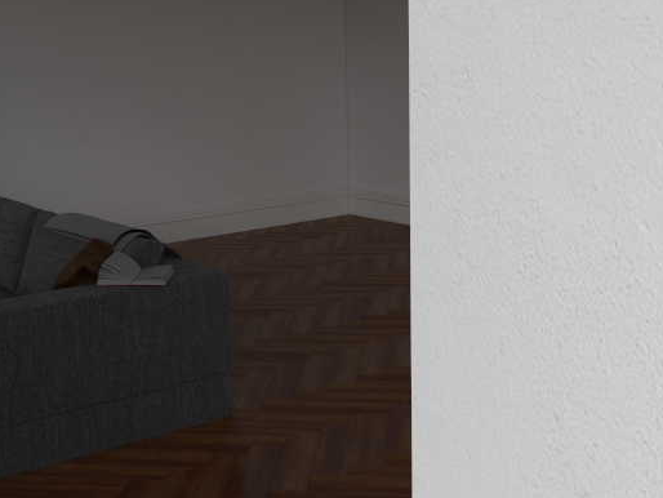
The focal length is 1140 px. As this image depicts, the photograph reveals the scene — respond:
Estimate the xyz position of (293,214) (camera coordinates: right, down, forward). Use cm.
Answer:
(-32, -29, 958)

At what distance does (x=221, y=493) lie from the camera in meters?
4.19

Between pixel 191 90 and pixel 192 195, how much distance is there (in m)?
0.82

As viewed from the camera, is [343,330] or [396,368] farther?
[343,330]

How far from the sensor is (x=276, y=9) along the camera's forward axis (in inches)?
361

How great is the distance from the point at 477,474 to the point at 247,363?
498 centimetres

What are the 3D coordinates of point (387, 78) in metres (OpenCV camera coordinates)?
(0.46, -1.40, 9.37)

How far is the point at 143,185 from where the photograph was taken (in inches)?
339

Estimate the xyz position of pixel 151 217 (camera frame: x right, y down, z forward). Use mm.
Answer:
(-1378, -241, 8685)

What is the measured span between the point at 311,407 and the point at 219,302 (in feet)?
2.13

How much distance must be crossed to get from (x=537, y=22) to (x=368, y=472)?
3800 millimetres

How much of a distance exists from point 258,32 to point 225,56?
0.37 metres

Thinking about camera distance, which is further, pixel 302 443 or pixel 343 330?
pixel 343 330

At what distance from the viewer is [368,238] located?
8.89m

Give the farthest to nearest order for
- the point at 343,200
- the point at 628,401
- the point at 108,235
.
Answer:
the point at 343,200, the point at 108,235, the point at 628,401

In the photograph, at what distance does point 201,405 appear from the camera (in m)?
4.88

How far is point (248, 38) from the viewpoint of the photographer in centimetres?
904

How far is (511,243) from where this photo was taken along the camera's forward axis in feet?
2.48

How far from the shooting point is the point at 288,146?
9463 mm

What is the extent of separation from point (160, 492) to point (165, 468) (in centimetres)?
22

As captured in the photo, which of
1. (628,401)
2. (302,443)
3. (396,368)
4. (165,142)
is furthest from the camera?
(165,142)

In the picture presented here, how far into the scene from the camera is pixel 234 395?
5.26 metres

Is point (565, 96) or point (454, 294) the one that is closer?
point (565, 96)
